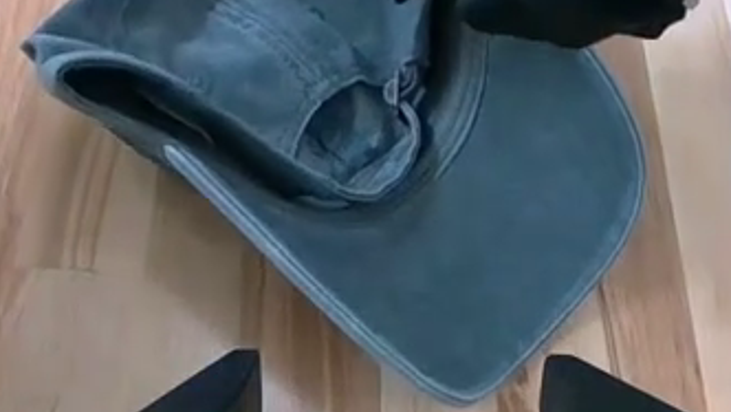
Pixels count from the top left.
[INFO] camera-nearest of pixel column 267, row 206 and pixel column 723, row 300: pixel column 267, row 206
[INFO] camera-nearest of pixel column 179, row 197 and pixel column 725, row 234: pixel column 179, row 197
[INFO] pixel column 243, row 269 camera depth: 260 mm
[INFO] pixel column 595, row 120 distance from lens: 274 mm
